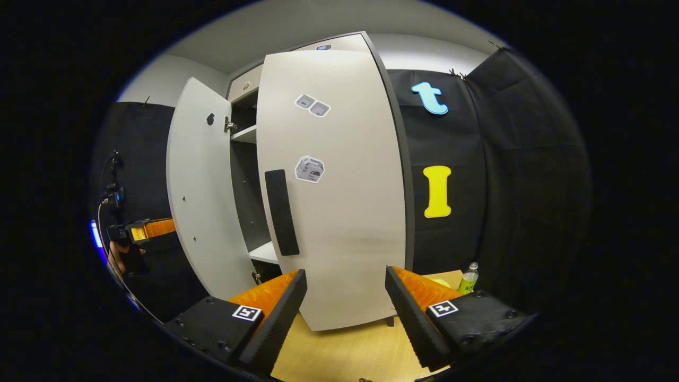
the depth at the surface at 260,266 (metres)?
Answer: 0.52m
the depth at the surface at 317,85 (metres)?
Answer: 0.29m
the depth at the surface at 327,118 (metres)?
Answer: 0.29m
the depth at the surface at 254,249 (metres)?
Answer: 0.54m
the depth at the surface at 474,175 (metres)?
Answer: 0.71m
